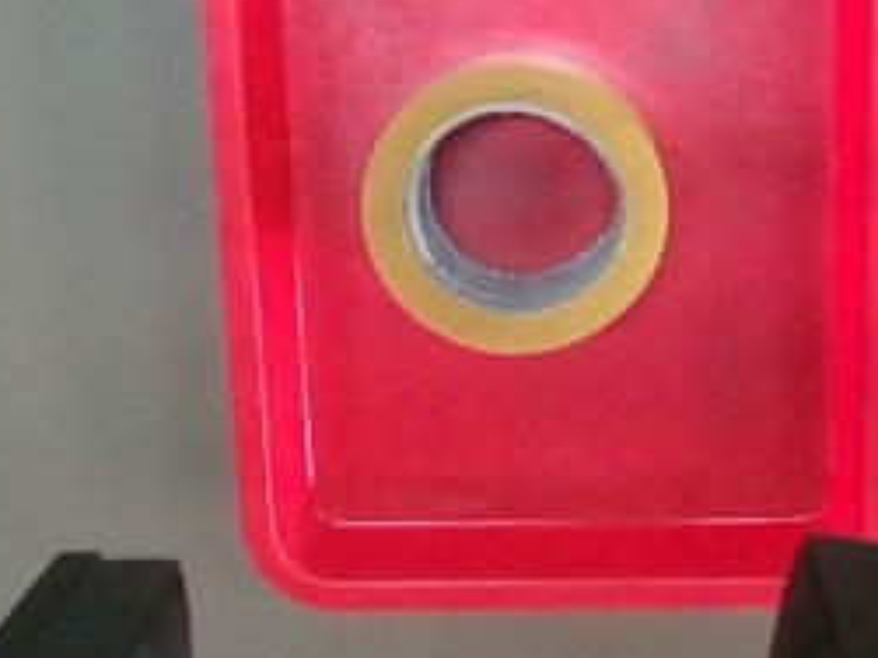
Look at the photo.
Determine the physical width of the tape at x=494, y=313.

0.112 m, roughly.

please estimate depth for the tape at x=494, y=313

About 0.510 m.

